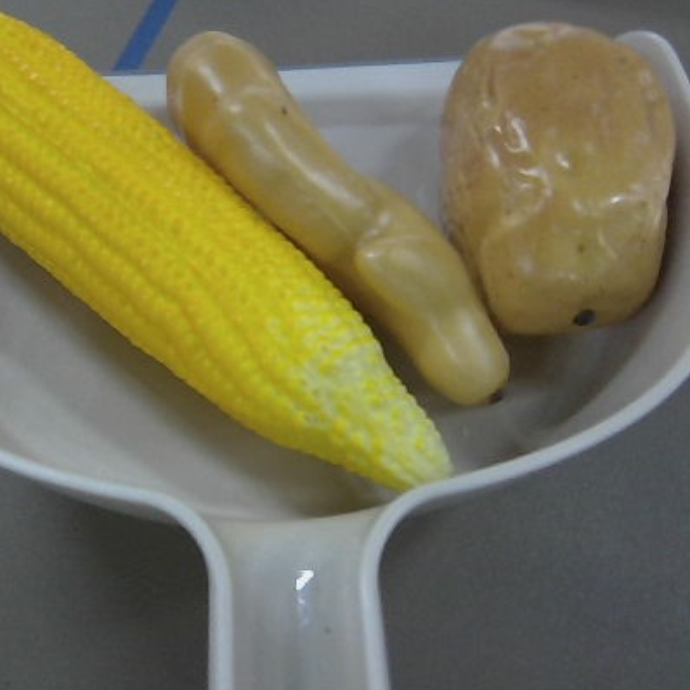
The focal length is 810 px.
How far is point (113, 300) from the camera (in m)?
0.190
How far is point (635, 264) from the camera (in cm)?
17.5
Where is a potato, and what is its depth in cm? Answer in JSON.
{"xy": [557, 129], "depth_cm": 18.1}
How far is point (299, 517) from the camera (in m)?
0.189
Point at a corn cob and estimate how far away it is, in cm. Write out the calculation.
Pixel: (80, 175)
Edge pixels: (101, 314), (218, 177)
Span in the image = √((218 - 101)² + (314 - 177)²) = 180 px
Physical span ≈ 4.3 cm
Distance from the camera = focal length × physical span / span in the image = 810 × 4.3 / 180 = 19.4 cm
